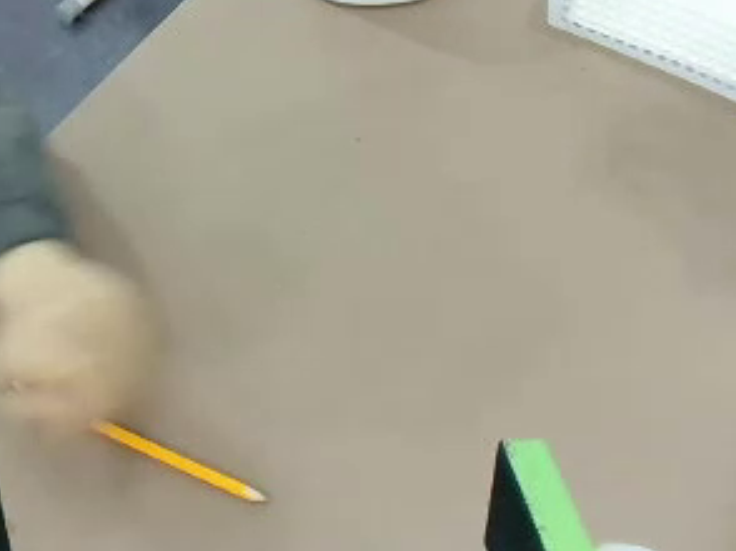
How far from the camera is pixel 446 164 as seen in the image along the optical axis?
24.90 inches

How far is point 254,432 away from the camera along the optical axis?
53.2 centimetres

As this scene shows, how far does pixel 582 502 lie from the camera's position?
0.509 metres

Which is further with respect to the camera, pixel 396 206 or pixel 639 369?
pixel 396 206

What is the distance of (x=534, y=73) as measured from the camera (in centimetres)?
67.3

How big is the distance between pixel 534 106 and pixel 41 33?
167.8cm

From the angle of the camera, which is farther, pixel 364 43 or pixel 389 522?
pixel 364 43

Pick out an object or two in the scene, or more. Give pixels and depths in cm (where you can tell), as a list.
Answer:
- plain white paper (702,11)
- yellow pencil (181,462): 51.5 cm

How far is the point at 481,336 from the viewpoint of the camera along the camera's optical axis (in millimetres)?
564

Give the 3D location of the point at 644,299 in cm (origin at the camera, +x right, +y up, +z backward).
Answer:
(18.1, -1.8, -57.5)

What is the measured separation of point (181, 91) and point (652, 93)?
14.21 inches

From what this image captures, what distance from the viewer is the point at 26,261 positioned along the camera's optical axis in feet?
1.613

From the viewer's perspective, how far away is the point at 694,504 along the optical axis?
0.506 meters

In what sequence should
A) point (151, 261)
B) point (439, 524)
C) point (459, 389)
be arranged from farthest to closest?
point (151, 261), point (459, 389), point (439, 524)

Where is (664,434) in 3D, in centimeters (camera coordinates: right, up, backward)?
(18.2, -9.7, -52.8)

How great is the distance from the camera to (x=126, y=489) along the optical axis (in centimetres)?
51.3

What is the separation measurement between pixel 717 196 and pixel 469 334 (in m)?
0.212

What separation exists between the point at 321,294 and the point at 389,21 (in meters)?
0.253
